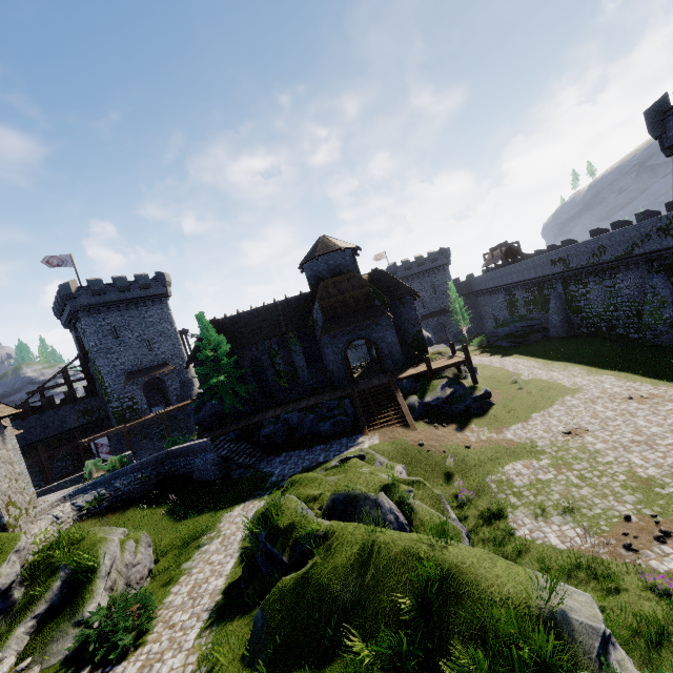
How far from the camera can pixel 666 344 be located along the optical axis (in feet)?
90.4

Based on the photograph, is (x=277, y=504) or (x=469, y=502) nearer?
(x=277, y=504)

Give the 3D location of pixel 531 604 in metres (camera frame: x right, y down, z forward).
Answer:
(3.70, 5.08, 6.38)

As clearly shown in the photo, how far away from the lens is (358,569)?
7.94 meters

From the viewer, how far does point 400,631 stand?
6.30m

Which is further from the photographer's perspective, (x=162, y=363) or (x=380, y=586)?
(x=162, y=363)

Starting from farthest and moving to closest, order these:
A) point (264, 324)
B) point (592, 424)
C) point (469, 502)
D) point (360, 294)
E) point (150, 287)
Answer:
point (150, 287), point (264, 324), point (360, 294), point (592, 424), point (469, 502)

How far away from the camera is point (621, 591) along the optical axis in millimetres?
9062

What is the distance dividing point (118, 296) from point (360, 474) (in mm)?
39325

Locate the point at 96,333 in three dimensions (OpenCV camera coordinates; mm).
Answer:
(-27871, -305, 39031)

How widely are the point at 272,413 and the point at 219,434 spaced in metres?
4.21

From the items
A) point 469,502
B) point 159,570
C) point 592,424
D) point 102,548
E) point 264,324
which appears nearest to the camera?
point 102,548

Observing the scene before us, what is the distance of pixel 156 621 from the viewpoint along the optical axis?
32.7 feet

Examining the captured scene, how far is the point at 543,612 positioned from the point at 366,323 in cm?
2264

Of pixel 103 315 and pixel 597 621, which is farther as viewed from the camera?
pixel 103 315

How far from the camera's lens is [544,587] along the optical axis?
6812 millimetres

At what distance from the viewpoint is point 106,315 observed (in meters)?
40.0

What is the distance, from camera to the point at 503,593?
6.63 metres

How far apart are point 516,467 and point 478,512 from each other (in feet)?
12.4

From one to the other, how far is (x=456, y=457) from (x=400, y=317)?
595 inches

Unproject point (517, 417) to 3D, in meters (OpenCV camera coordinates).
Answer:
(11.88, 5.34, 22.05)

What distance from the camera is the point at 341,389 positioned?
27922 mm

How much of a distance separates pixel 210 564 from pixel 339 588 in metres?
7.01
